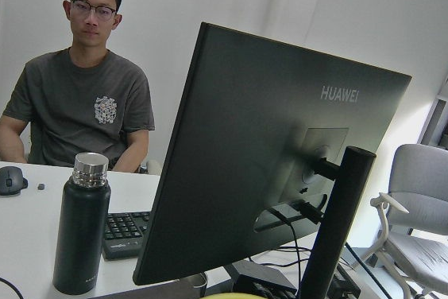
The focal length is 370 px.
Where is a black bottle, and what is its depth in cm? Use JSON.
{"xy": [86, 192], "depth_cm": 53.8}
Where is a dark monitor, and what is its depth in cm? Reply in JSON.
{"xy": [268, 106], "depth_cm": 43.4}
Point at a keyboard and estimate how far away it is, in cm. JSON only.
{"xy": [125, 227], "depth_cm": 76.6}
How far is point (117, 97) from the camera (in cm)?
135.1
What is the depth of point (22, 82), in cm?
132.4
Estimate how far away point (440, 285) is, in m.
1.478
